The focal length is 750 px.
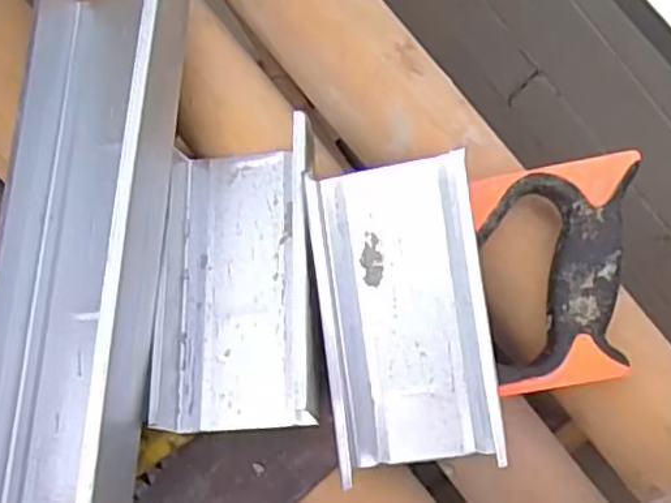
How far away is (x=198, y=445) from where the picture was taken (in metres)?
0.389

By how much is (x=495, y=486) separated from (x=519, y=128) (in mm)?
902

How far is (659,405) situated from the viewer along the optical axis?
39.5cm

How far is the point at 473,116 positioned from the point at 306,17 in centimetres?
10.8

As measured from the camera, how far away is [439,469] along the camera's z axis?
0.419 meters

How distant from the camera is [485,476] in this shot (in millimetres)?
416

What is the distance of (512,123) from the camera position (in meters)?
1.242

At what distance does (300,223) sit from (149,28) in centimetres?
12.1

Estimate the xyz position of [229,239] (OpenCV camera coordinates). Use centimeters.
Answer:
(-5.7, -0.7, 40.5)

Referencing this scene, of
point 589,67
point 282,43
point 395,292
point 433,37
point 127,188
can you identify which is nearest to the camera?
point 127,188

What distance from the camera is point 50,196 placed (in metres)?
0.396

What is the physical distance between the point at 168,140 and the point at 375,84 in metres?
0.116

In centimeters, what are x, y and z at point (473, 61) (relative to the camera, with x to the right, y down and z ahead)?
(22.7, -31.2, 123.3)

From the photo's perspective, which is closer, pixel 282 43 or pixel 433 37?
pixel 282 43

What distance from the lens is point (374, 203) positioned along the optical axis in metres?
0.388

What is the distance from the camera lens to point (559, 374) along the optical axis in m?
0.375

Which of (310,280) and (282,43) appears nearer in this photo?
(310,280)

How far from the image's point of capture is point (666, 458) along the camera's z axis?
39.4 centimetres

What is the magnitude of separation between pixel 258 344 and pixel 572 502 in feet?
0.647

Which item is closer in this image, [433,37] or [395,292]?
[395,292]

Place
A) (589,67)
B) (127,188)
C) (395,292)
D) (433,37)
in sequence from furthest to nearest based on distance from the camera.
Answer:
(433,37) → (589,67) → (395,292) → (127,188)

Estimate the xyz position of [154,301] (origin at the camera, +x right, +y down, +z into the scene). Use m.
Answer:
(-0.087, 0.024, 0.361)

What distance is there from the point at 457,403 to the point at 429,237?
0.085 m
